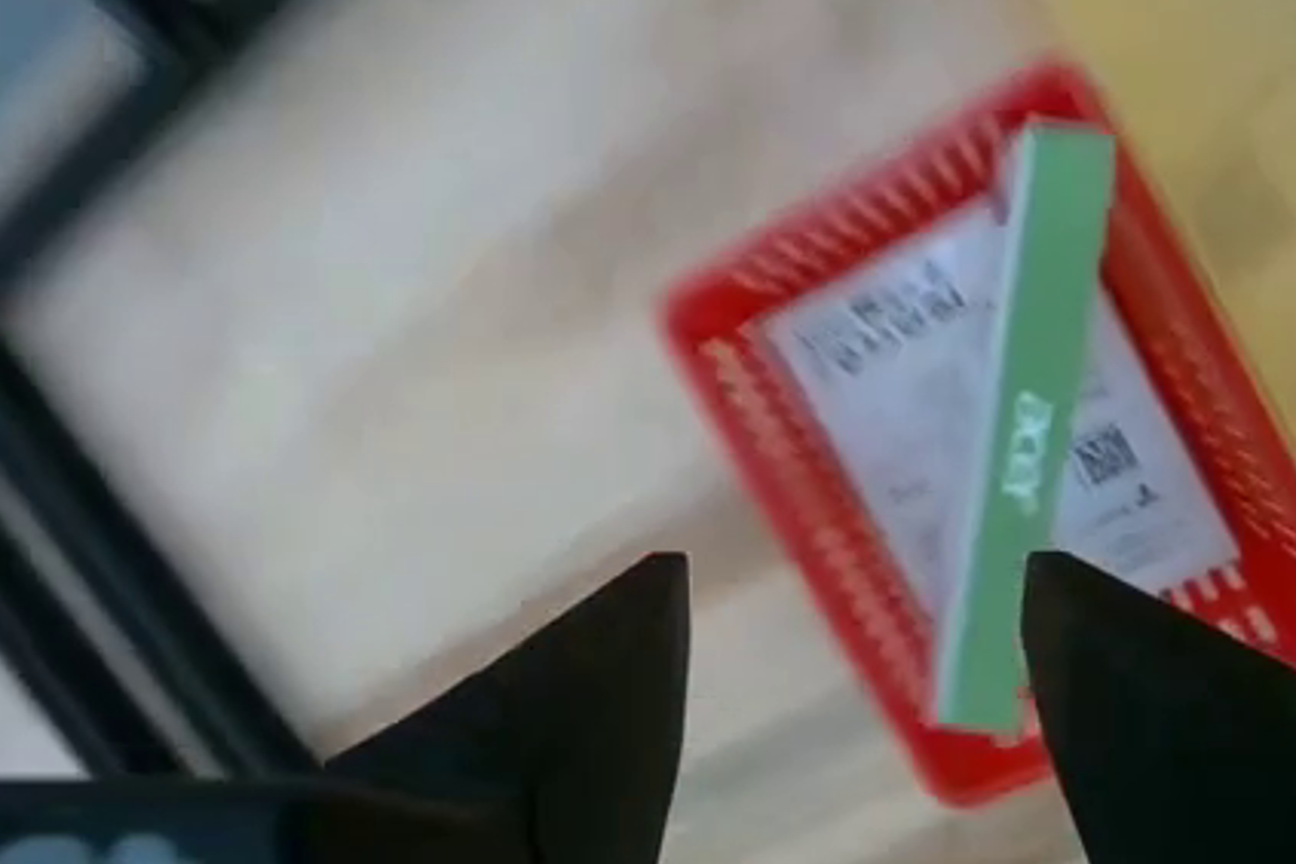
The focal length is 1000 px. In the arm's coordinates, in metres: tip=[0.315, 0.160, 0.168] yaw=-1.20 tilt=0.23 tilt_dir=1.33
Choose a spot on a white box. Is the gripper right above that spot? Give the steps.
White box: at (905, 387)
Going straight down, the gripper lands at: (932, 362)
Offset right in the image ≈ -0.007 m
Offset up in the image ≈ -0.007 m
Image right, in the arm's axes = (cos(yaw), sin(yaw)) = (cos(-1.20), sin(-1.20)) = (0.362, -0.932)
Image up, in the arm's axes = (-sin(yaw), cos(yaw)) = (0.932, 0.362)
Move = offset right * image right + offset up * image up = -0.007 * (0.362, -0.932) + (-0.007) * (0.932, 0.362) = (-0.009, 0.004) m
New position = tip + move = (0.315, 0.160) + (-0.009, 0.004) = (0.306, 0.164) m
Length of the move = sqrt((-0.009)^2 + 0.004^2) = 0.010 m
Lined up (within 0.02 m)? 0.010 < 0.02, so yes
